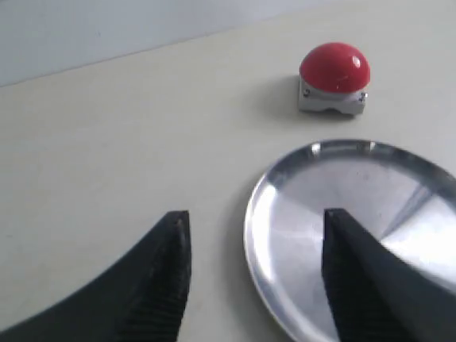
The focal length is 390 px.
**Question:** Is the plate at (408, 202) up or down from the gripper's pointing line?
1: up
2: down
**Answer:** 2

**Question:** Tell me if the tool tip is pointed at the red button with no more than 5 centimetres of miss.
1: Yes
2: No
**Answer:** 2

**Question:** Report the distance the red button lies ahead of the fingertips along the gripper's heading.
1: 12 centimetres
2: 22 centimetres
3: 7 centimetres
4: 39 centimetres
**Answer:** 4

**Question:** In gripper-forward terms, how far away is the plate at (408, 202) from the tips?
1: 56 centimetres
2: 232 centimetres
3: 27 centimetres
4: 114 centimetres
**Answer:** 3

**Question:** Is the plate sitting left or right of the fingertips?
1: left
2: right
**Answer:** 2

